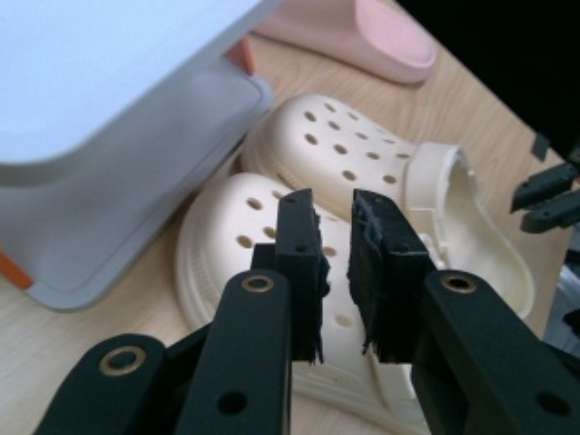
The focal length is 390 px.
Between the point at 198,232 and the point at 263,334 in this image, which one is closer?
the point at 263,334

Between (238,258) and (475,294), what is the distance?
170 millimetres

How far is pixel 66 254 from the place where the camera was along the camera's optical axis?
0.235 meters

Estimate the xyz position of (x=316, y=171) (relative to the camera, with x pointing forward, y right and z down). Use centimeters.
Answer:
(26.4, 1.8, -3.1)

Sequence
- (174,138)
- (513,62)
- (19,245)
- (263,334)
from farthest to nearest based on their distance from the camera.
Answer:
(513,62) > (174,138) > (19,245) > (263,334)

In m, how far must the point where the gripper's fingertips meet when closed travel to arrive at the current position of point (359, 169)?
0.164

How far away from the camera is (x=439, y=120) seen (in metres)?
0.445

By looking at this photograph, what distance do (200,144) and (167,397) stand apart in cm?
26.2

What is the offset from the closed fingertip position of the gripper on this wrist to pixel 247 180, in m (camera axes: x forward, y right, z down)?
(0.138, -0.038, -0.030)

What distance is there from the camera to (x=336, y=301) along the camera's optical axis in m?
0.224

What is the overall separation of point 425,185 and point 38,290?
9.39 inches

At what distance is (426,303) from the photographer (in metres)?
0.073

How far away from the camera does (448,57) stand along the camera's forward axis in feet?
1.669

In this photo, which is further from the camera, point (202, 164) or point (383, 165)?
point (202, 164)

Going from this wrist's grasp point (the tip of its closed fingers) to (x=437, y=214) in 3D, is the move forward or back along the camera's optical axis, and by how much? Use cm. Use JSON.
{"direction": "forward", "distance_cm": 13.1}

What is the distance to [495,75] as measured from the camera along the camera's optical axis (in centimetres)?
60.7

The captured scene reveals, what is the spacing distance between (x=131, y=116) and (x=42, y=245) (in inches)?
6.49

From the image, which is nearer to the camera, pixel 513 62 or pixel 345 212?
pixel 345 212

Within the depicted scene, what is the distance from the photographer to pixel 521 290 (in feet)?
1.053

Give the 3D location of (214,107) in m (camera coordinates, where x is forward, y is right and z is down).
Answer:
(0.322, -0.062, -0.090)

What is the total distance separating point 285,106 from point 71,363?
21.0cm

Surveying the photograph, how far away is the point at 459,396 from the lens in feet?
0.226

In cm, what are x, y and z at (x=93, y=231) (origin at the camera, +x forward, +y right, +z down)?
(24.7, -12.4, 0.9)

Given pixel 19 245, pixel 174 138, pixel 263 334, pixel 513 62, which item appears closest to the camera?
pixel 263 334

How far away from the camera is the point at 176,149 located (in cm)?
29.4

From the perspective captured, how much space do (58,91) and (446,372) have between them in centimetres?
11.2

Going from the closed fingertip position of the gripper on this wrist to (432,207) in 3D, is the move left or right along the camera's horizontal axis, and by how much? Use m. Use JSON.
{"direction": "right", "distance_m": 0.078}
